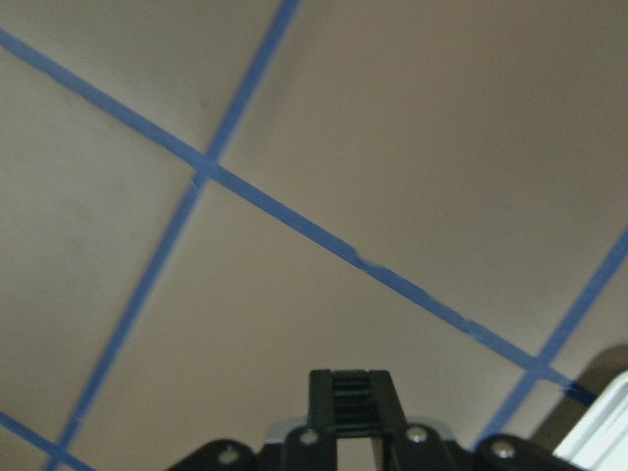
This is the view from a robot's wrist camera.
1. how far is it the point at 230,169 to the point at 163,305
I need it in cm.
10.3 cm
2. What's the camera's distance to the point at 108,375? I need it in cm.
31.9 cm
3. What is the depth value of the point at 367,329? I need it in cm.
29.4 cm
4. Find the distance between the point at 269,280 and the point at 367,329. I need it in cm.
7.1 cm
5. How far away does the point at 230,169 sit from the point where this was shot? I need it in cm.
28.7 cm
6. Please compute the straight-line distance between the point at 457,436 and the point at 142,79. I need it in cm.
30.5 cm
